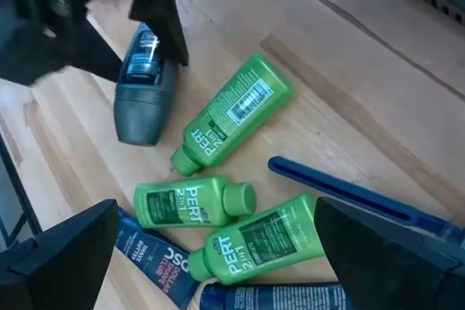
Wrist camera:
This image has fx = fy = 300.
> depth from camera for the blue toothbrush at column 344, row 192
17.7 cm
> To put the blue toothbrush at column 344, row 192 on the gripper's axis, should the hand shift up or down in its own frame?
down
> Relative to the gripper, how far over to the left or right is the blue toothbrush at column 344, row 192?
7.7 cm right
